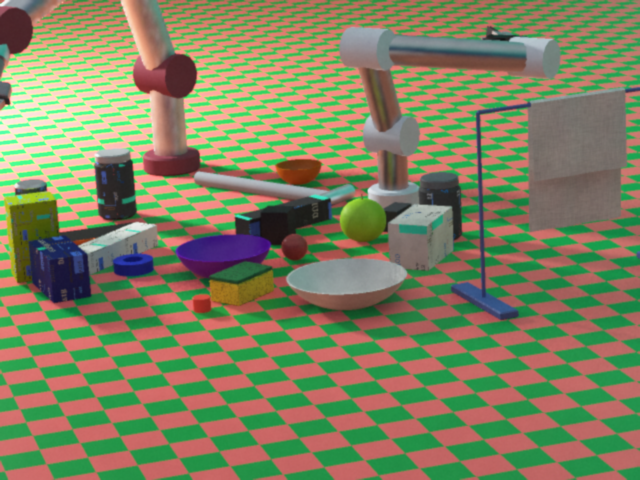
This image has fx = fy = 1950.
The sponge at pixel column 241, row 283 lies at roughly 2.94 meters from the camera.
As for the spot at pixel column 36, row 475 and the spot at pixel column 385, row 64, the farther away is the spot at pixel column 385, row 64.
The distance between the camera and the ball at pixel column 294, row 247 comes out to 3.13 meters.
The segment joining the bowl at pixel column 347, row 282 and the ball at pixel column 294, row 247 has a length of 0.17 meters.
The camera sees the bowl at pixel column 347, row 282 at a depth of 2.99 meters.
